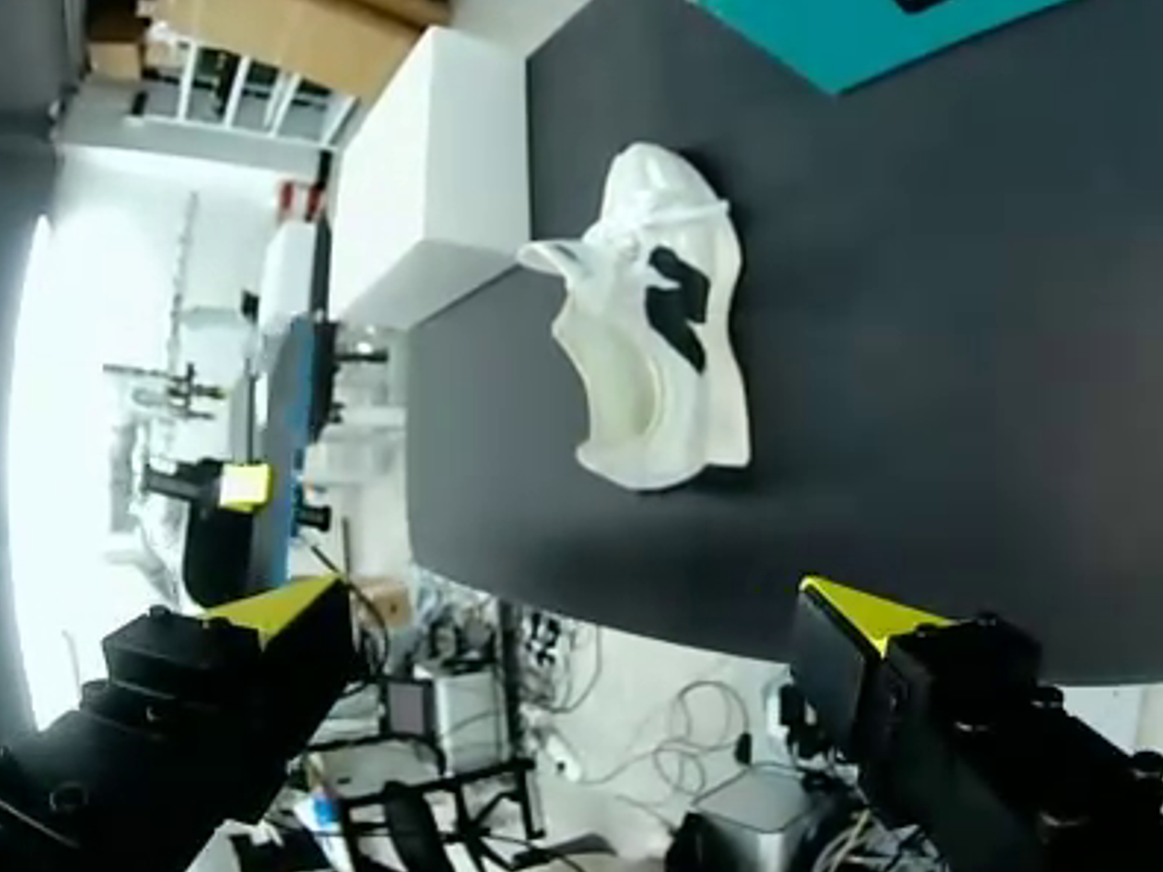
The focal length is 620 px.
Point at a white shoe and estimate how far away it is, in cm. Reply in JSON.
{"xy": [641, 330], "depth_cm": 42.9}
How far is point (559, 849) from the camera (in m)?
1.560
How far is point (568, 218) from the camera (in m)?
0.668
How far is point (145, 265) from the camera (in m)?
3.754
